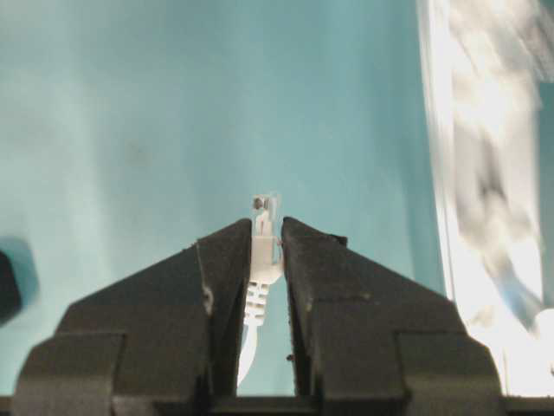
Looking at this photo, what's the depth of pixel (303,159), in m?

0.223m

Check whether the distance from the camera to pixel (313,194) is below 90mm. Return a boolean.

false

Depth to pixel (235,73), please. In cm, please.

21.9cm

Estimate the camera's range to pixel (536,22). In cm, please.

19.4cm

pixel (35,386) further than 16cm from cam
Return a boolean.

false

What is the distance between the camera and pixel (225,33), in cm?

21.6cm

